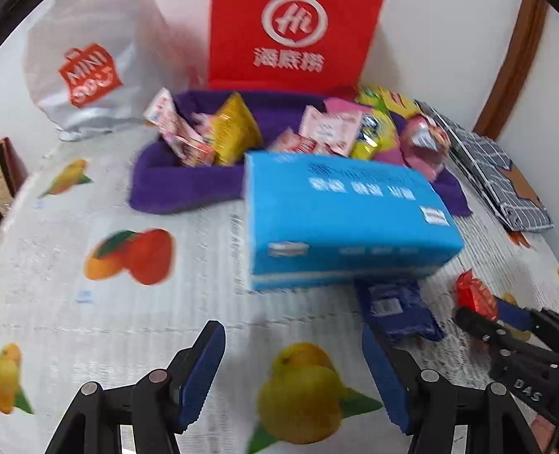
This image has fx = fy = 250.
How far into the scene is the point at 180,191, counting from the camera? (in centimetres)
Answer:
19.4 centimetres
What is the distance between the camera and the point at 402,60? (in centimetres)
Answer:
41.0 centimetres
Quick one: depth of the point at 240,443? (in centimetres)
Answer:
10.0 centimetres
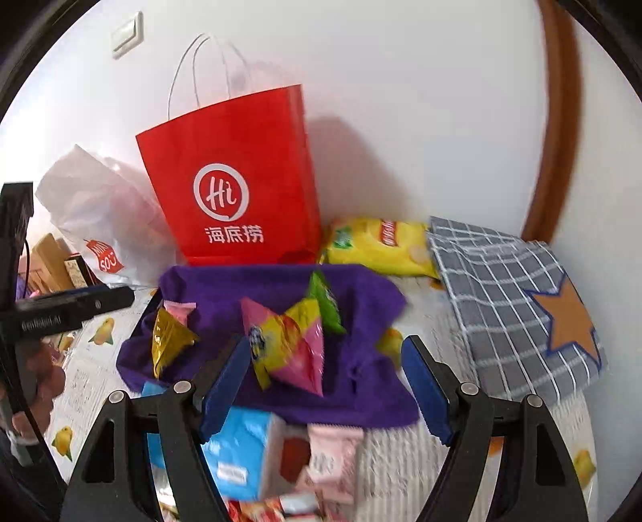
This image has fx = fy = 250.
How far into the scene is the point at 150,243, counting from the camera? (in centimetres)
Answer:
34.2 centimetres
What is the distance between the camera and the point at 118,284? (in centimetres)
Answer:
37.2 centimetres
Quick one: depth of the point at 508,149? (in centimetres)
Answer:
31.7 centimetres
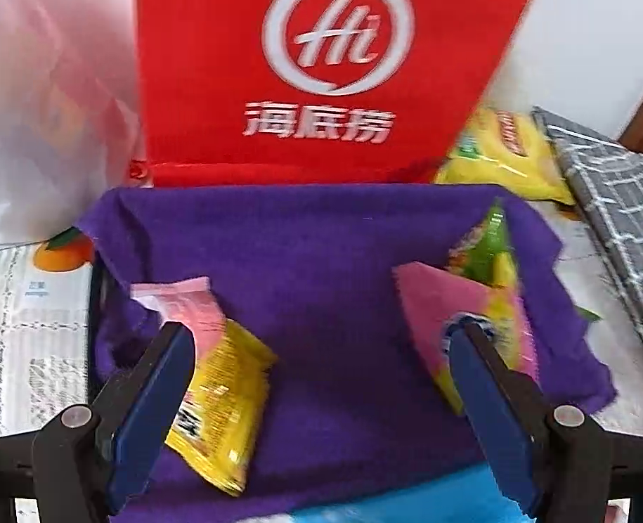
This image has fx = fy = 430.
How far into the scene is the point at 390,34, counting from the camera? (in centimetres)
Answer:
22.1 centimetres
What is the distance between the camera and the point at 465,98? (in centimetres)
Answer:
26.9 centimetres
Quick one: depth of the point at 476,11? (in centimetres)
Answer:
21.1 centimetres
